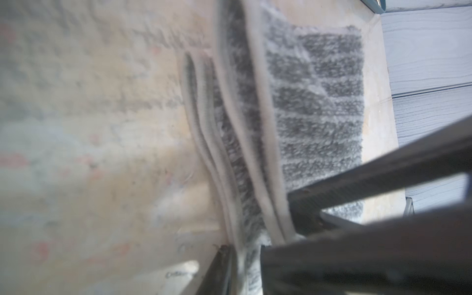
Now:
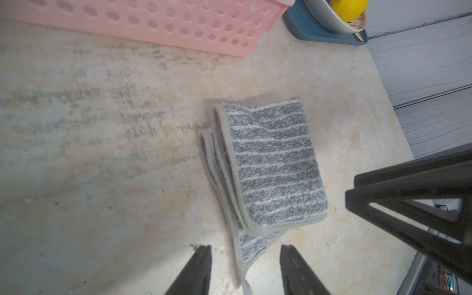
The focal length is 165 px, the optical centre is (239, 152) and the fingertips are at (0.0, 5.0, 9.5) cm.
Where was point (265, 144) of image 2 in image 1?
[315, 99]
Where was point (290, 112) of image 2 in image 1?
[349, 51]
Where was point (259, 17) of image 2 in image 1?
out of view
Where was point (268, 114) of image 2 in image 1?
[313, 47]
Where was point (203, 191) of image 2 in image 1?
[186, 173]
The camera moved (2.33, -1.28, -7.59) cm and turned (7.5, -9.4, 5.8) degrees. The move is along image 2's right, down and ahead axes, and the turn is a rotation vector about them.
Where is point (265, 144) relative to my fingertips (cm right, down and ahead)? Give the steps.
Match in image 1: (315, 99)
Lens distortion: small
Corrected for the turn = (315, 99) rotated by (-7.5, 9.4, -5.8) degrees = (342, 109)
Disparity in x = 342 − 265 = 77 px
Pixels from centre = 342 − 239 = 103 px
Depth = (focal length × move right − pixels from centre × move ahead) / disparity = (165 × 2.33 − 103 × (-7.59)) / 77 = (384.45 − (-781.77)) / 77 = 1166.22 / 77 = 15.1 cm
Right of the camera = (x − centre x) × depth / focal length = (265 − 239) × 15.1 / 165 = 2.4 cm
Down from the camera = (y − centre y) × depth / focal length = (144 − 152) × 15.1 / 165 = -0.7 cm
Offset = (right, down, depth) − fingertips = (2.4, -0.7, 15.1) − (0.0, 5.0, 9.5) = (2.4, -5.7, 5.6) cm
Is that point where the fingertips would close? no
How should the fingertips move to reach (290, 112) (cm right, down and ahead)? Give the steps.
Match in image 1: (349, 51)
Lens distortion: small
Corrected for the turn = (349, 51) rotated by (-7.5, 9.4, -5.8) degrees = (371, 56)
Disparity in x = 371 − 290 = 81 px
Pixels from centre = 371 − 239 = 132 px
Depth = (focal length × move right − pixels from centre × move ahead) / disparity = (165 × 2.33 − 132 × (-7.59)) / 81 = (384.45 − (-1001.88)) / 81 = 1386.33 / 81 = 17.1 cm
Right of the camera ≈ 5.3 cm
Down from the camera ≈ -3.8 cm
Offset = (right, down, depth) − fingertips = (5.3, -3.8, 17.1) − (0.0, 5.0, 9.5) = (5.3, -8.8, 7.6) cm
Is that point where the fingertips would close? no
